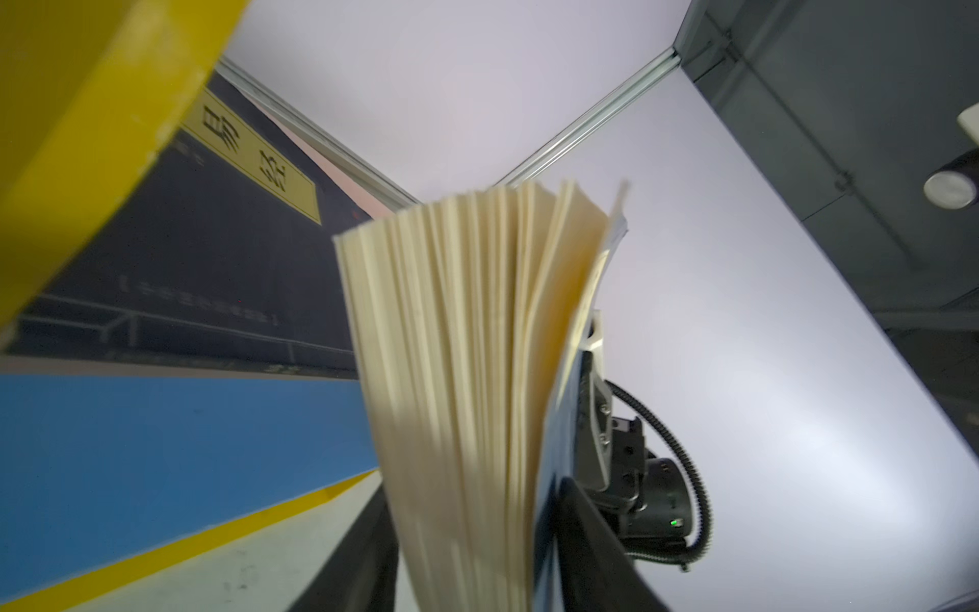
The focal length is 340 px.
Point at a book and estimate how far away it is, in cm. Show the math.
Location: (470, 277)
Edge pixels: (467, 194), (532, 565)
Size in pixels = sqrt((532 - 467)**2 + (565 - 194)**2) = 377 px
Actual size ~ 7.2 cm
Distance = focal length * actual size / size in pixels = 340 * 7.2 / 377 = 6.5 cm
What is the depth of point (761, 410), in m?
0.62
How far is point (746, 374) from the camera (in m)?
0.63
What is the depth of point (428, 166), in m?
0.55
